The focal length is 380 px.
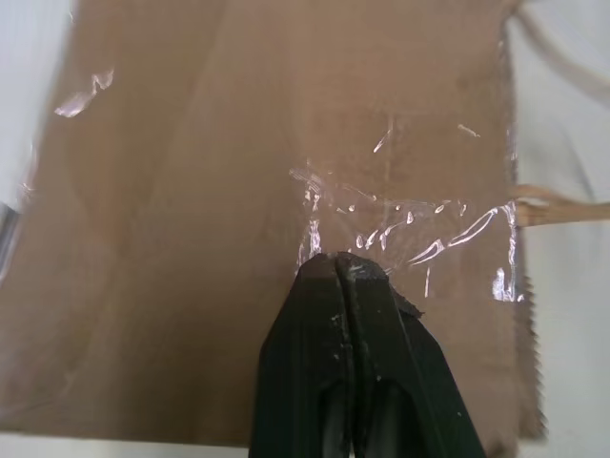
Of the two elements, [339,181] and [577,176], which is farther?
[577,176]

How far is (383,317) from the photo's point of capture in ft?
0.22

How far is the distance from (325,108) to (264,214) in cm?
3.9

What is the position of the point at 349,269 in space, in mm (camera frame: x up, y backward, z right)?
(-8, -80, 10)

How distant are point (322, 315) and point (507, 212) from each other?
0.254 ft

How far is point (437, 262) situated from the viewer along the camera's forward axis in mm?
107

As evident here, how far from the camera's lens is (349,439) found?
0.202 feet

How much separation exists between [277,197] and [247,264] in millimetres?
21

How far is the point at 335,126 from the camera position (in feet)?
0.38

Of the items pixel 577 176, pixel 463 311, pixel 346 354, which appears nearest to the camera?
pixel 346 354

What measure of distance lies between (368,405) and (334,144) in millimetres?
77

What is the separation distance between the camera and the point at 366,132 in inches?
4.55

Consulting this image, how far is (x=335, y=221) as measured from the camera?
0.11 meters

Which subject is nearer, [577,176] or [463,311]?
[463,311]

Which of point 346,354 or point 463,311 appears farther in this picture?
point 463,311

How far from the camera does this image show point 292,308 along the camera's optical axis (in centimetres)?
7.1

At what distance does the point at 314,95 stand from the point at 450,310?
75 mm

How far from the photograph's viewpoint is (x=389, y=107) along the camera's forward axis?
118 millimetres

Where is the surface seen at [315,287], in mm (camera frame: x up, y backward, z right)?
(-11, -75, 2)

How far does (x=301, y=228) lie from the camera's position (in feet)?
0.35

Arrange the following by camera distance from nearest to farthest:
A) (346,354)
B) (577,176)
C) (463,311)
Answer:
(346,354) → (463,311) → (577,176)

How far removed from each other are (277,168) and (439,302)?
59 mm

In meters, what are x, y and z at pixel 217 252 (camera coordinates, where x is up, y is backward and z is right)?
(-0.006, -0.102, -0.023)
